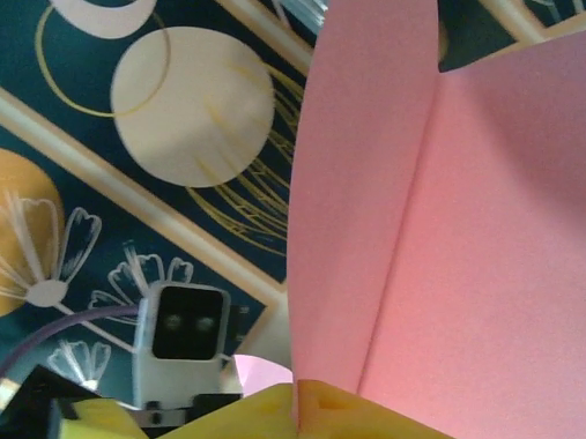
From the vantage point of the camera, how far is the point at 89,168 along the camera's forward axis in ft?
2.225

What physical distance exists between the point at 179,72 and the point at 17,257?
1.206ft

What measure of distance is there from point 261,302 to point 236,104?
1.072 feet

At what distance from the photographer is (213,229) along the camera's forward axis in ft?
2.415

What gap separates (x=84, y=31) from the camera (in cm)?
67.5

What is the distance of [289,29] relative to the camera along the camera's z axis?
30.19 inches

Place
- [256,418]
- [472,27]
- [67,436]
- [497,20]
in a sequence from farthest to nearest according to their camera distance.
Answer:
[472,27] → [497,20] → [67,436] → [256,418]

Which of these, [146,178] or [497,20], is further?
[146,178]

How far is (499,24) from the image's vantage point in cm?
57.9

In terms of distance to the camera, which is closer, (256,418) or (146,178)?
(256,418)

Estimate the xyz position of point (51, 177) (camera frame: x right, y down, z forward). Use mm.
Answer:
(-354, -62, 663)

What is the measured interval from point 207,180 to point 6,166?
288 mm

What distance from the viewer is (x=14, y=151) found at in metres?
0.651

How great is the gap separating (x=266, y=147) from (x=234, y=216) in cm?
12.7

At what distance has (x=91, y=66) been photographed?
0.679 metres

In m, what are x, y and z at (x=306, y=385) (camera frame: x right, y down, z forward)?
(0.003, 0.031, 0.085)

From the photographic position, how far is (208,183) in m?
0.733
